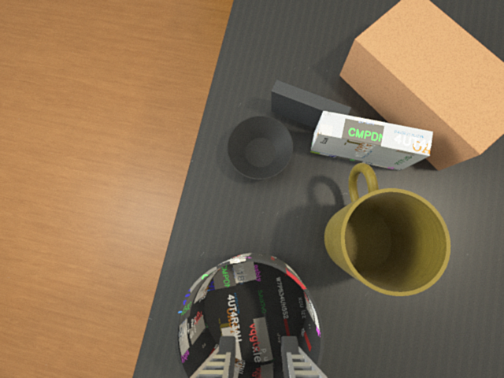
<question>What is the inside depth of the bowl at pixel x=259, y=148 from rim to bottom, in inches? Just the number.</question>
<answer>1</answer>
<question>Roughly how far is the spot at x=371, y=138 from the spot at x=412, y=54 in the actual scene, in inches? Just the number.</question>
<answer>4</answer>
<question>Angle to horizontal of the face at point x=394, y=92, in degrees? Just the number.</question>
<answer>90</answer>
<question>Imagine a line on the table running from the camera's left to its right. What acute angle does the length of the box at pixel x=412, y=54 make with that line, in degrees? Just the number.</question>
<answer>50</answer>
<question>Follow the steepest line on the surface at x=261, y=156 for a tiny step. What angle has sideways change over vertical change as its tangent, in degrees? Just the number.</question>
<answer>90</answer>
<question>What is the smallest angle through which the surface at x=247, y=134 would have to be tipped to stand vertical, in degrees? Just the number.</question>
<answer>41</answer>
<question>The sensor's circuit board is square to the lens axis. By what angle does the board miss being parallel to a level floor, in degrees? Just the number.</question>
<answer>10</answer>
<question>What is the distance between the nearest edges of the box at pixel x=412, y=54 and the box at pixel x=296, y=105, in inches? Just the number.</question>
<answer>2</answer>
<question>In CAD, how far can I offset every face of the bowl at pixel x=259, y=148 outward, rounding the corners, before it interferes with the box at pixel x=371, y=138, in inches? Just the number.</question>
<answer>1</answer>
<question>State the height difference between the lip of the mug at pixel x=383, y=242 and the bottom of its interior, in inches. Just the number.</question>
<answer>4</answer>
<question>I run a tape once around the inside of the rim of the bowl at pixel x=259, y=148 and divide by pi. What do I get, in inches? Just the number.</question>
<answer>3</answer>
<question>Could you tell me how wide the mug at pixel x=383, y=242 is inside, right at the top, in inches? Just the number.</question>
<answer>3</answer>
